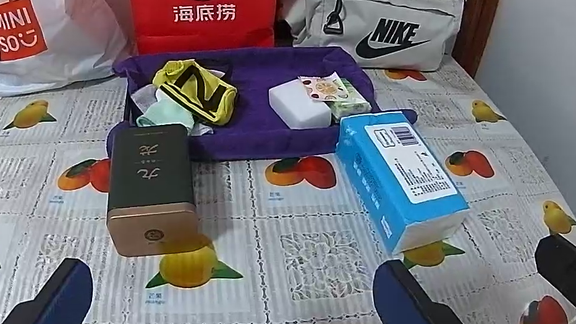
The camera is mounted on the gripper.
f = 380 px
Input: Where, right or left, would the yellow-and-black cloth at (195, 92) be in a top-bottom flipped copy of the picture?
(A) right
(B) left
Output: B
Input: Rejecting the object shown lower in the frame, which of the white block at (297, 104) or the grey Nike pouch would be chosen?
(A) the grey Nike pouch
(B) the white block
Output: A
